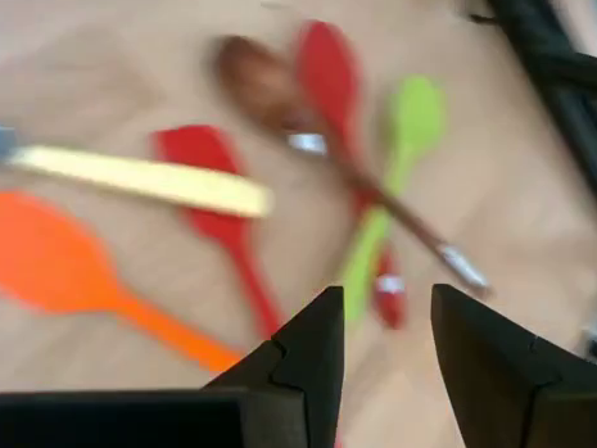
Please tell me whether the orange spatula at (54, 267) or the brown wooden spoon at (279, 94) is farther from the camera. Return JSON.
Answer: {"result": "brown wooden spoon"}
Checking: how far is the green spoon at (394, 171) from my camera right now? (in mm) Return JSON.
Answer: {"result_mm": 275}
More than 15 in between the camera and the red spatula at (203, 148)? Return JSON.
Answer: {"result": false}
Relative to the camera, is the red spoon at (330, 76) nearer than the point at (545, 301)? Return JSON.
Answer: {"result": true}
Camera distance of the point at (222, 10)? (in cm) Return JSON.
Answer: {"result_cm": 24.8}
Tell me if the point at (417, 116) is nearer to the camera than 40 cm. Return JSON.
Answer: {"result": true}
